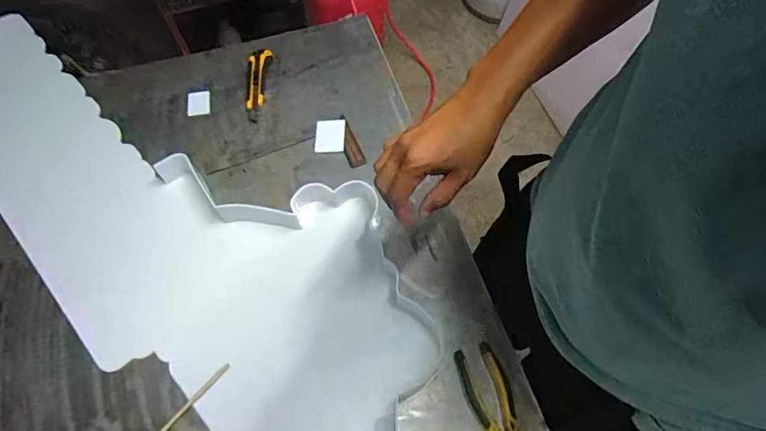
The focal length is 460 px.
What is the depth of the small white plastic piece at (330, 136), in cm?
78.4
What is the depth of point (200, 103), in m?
0.83
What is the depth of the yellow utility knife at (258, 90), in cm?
83.1
